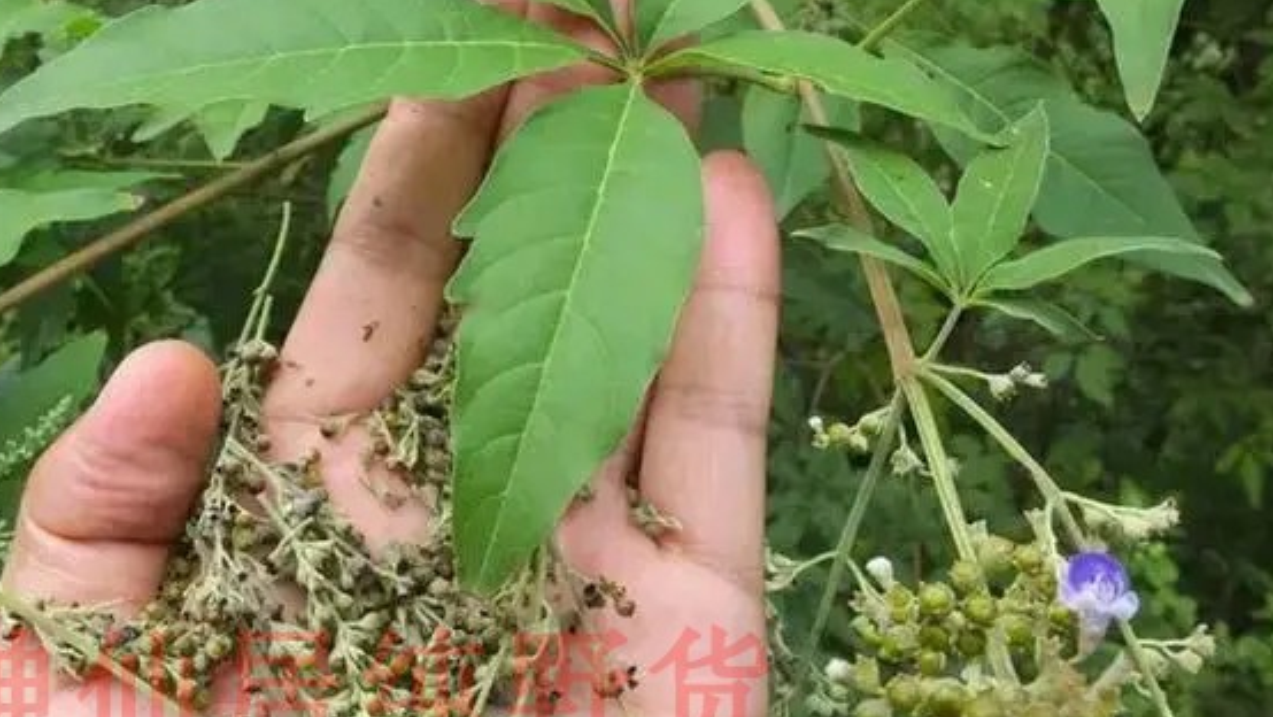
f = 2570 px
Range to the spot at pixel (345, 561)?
40cm
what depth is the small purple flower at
32cm
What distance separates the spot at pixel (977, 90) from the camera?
44cm
